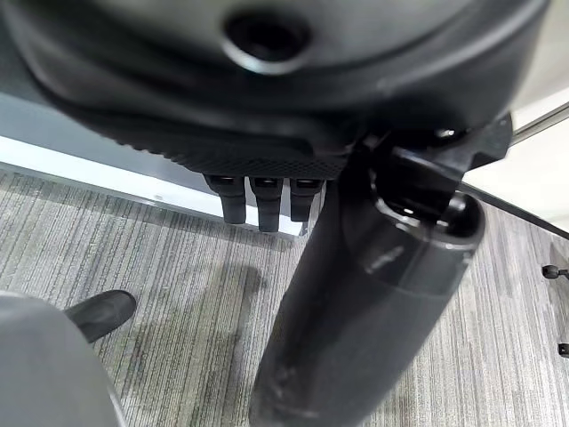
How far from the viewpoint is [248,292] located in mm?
593

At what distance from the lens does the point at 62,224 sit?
19.15 inches

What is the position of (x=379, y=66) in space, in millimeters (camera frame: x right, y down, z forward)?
(15, -28, 48)

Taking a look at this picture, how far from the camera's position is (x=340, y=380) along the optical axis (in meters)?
0.07

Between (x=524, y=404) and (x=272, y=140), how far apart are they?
1.21 m

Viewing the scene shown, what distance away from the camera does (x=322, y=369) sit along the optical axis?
75 millimetres

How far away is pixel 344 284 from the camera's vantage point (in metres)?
0.06

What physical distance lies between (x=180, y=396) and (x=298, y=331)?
0.54 metres

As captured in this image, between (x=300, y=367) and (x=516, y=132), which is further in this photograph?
(x=516, y=132)

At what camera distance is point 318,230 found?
0.240ft

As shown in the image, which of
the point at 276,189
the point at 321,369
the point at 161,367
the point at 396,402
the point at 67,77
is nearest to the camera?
the point at 67,77

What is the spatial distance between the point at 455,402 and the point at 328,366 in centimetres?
89.1

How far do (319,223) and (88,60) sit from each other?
2.27 inches

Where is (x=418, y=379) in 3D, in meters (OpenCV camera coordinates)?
(0.314, 0.400, 0.698)

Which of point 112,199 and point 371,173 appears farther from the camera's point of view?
point 112,199

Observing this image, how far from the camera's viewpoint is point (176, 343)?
0.51m

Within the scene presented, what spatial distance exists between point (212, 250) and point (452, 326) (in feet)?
2.35

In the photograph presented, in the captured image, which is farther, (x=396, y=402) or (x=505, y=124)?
(x=396, y=402)

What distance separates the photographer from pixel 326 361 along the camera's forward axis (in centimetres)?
7.3

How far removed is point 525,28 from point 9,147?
1.838ft

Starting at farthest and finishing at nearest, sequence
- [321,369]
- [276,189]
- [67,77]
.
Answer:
[276,189]
[321,369]
[67,77]

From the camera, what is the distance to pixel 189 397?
495mm

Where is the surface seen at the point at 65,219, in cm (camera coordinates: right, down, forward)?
(-42.1, -0.9, 49.0)
